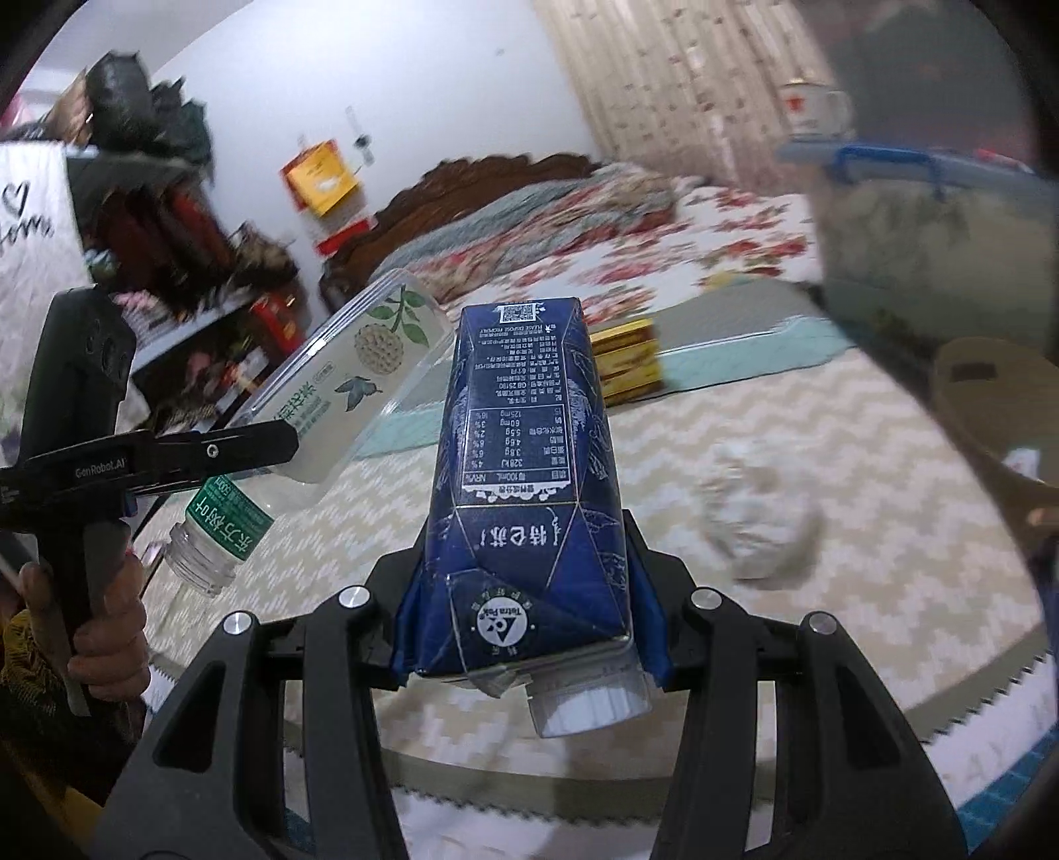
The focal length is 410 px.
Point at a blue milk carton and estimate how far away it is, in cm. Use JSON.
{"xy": [523, 580], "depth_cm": 7.7}
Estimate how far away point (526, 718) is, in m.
0.15
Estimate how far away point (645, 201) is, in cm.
130.4
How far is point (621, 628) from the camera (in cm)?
7.0
